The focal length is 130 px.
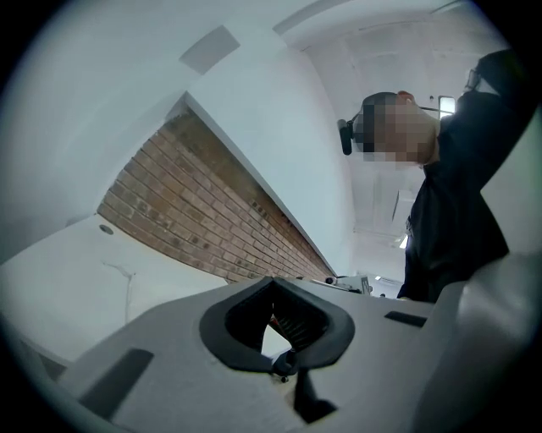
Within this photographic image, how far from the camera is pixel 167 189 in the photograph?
53.5 cm

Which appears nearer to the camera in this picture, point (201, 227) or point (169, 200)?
point (169, 200)

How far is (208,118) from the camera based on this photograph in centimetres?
52.7

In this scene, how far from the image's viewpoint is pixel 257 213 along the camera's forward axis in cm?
98.5

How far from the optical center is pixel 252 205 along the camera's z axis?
0.945 metres

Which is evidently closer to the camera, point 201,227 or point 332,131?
point 201,227

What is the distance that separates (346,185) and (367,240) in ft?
9.070

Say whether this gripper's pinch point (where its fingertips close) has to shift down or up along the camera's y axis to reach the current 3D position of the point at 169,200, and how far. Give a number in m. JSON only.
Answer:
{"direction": "up", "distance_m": 0.126}

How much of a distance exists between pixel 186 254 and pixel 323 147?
5.750 feet

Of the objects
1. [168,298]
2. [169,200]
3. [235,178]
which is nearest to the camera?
[168,298]

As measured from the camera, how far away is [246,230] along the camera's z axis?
3.019 ft

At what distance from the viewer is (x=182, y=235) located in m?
0.609

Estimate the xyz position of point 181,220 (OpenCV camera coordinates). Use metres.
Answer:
(-0.477, 0.033, 0.602)

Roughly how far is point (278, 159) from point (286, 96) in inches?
24.55

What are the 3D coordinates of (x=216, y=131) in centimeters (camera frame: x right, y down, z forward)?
(-29.9, -45.4, 59.6)

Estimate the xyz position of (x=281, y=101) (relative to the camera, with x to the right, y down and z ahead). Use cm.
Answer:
(8.5, -90.6, 83.0)

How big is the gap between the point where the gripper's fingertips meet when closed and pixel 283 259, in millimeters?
1251

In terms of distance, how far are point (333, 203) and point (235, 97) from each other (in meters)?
1.767

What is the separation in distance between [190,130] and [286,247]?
1259 millimetres

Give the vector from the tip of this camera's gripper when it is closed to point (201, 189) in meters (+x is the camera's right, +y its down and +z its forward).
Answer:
(-0.401, -0.192, 0.560)

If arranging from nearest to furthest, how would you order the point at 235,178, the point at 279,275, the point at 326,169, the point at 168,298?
the point at 168,298 → the point at 235,178 → the point at 279,275 → the point at 326,169

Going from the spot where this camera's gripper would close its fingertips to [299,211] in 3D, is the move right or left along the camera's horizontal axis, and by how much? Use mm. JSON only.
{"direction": "right", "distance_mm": 248}

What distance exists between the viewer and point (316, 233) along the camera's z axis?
1469 millimetres

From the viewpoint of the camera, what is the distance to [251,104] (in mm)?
645

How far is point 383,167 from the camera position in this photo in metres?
1.789

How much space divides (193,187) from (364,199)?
327.0 centimetres

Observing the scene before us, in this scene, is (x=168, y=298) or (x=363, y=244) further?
(x=363, y=244)
